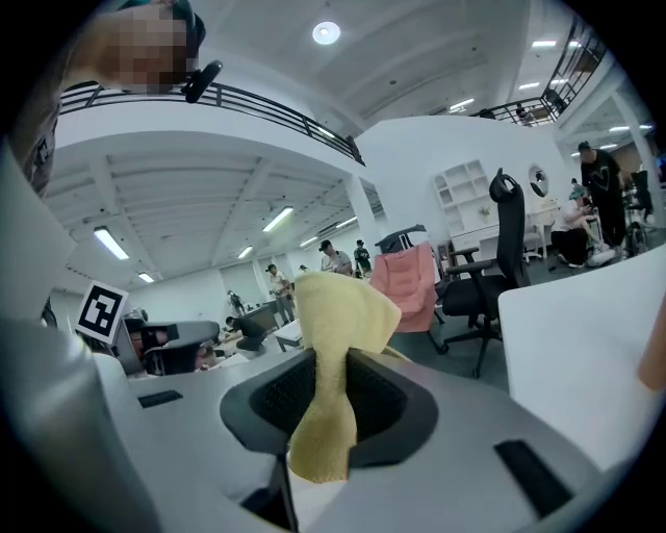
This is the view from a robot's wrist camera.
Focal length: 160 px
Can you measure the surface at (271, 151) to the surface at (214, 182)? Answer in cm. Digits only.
101

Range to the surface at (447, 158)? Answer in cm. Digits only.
214

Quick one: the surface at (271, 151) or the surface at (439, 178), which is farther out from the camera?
surface at (439, 178)

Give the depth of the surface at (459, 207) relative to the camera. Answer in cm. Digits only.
225

